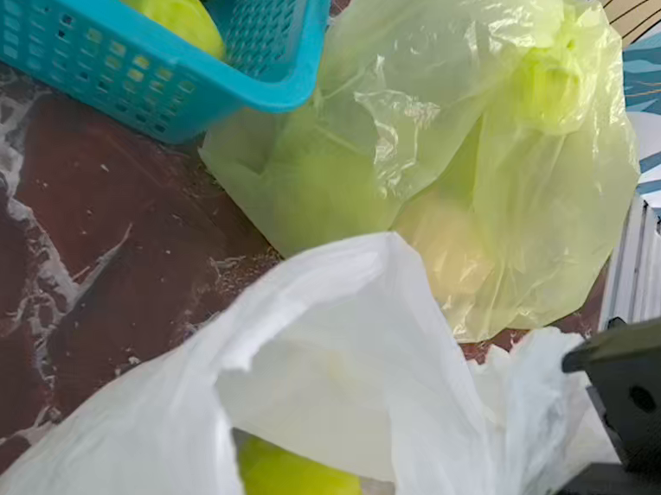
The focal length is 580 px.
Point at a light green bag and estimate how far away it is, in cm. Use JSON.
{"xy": [460, 137], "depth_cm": 33.3}
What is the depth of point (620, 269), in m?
0.66
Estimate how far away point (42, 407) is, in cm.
26.9
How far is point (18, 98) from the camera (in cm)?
30.7
